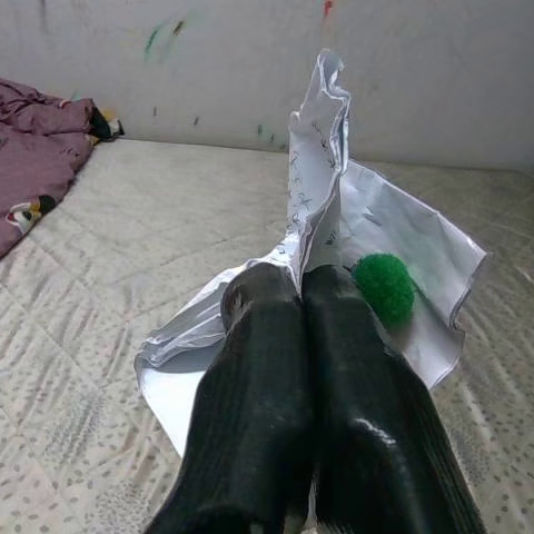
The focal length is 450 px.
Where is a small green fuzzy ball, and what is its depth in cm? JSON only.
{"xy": [383, 280], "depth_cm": 11.6}
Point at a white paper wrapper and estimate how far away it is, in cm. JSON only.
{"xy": [348, 214], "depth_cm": 12.2}
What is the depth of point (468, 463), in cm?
52.4
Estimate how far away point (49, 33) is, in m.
1.215
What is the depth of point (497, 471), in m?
0.519
